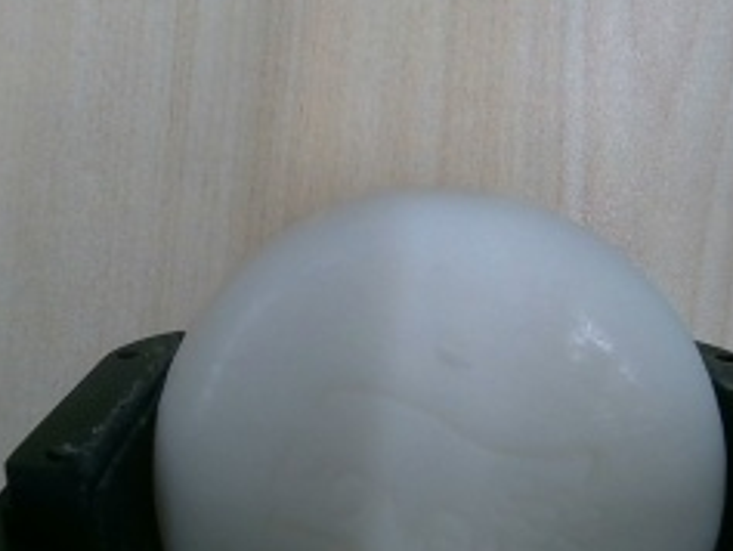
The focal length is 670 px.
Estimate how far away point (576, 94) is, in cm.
11.4
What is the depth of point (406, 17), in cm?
11.3
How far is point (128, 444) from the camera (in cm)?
7.3
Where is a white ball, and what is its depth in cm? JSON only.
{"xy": [437, 472], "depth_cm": 6.7}
